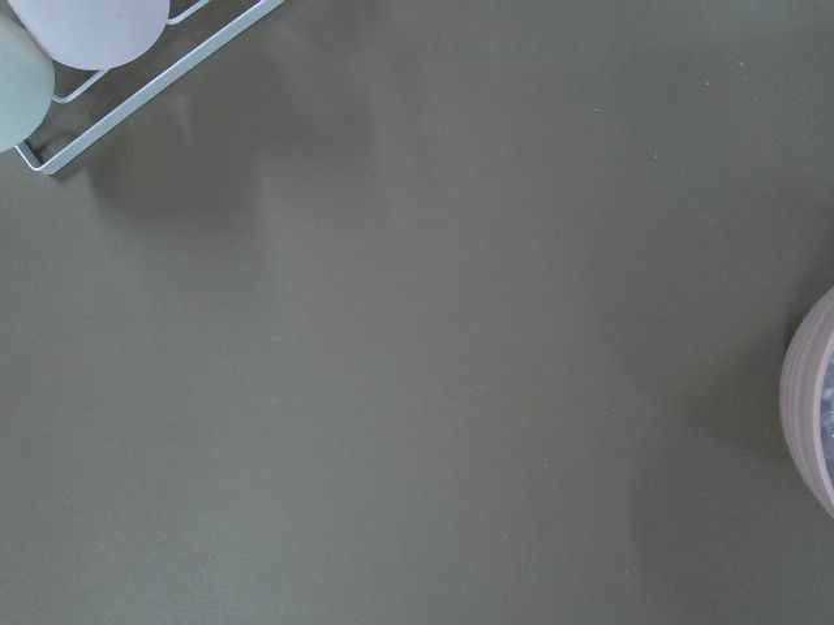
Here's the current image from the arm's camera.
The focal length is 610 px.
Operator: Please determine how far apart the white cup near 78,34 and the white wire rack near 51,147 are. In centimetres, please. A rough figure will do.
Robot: approx. 14 centimeters
